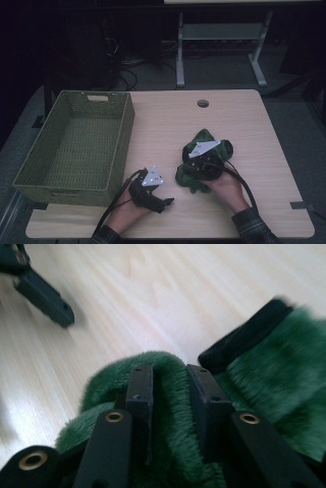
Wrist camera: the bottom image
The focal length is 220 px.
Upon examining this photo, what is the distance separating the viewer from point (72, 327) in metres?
0.162

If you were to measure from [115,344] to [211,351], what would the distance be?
8.5 centimetres

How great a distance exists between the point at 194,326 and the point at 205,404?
10.4cm

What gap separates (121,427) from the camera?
0.206 ft

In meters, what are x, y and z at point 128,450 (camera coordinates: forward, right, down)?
(0.054, -0.009, 0.021)

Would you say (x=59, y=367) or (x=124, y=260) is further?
(x=124, y=260)

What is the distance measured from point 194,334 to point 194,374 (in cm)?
7.8

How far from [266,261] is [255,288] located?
0.037m

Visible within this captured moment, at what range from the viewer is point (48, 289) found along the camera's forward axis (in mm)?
138

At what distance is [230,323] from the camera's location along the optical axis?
17.2 centimetres

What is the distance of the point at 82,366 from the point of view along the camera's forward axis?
14.9cm

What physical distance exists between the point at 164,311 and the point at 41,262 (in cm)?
12.3

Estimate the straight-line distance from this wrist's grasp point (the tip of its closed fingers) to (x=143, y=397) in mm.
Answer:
38

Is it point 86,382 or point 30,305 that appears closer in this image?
point 86,382

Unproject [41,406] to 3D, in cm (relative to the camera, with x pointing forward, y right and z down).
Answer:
(13.5, -7.7, 2.6)

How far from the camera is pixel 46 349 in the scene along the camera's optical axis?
0.153 meters

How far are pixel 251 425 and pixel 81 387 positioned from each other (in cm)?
11.0

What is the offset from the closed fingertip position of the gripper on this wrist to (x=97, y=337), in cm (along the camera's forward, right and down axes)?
(4.6, -4.8, -2.7)

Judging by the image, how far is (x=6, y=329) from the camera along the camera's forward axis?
0.158 meters

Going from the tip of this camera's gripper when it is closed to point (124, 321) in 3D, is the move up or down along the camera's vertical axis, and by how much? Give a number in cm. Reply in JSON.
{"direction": "up", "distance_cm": 4.0}

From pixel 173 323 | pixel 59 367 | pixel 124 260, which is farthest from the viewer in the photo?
pixel 124 260

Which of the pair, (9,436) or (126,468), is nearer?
(126,468)

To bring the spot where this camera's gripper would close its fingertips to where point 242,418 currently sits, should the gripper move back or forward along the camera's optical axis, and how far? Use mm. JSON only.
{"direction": "back", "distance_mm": 44}

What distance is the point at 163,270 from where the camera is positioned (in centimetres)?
19.3

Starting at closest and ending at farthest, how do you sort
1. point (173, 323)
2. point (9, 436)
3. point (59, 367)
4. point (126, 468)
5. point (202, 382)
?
point (126, 468)
point (202, 382)
point (9, 436)
point (59, 367)
point (173, 323)

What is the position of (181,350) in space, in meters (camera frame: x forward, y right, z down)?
(0.159, 0.013, -0.011)

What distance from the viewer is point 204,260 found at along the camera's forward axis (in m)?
0.201
